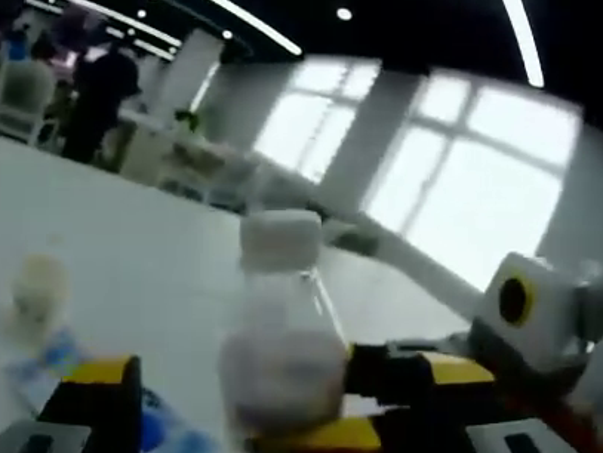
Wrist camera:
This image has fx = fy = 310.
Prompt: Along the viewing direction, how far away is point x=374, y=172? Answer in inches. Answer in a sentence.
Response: Relative to the camera, point x=374, y=172 sits at a depth of 121.1in.

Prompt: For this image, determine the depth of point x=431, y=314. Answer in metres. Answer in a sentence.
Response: The z-distance from the camera to point x=431, y=314 is 1.421m.

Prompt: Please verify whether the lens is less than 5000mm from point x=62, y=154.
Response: Yes

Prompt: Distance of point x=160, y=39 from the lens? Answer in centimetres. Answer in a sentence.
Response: Relative to the camera, point x=160, y=39 sits at a depth of 470.6cm.

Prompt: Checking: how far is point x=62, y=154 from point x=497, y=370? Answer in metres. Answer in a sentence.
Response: distance from point x=62, y=154 to point x=497, y=370 is roughly 2.982m

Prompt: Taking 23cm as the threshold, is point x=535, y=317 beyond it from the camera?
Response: No

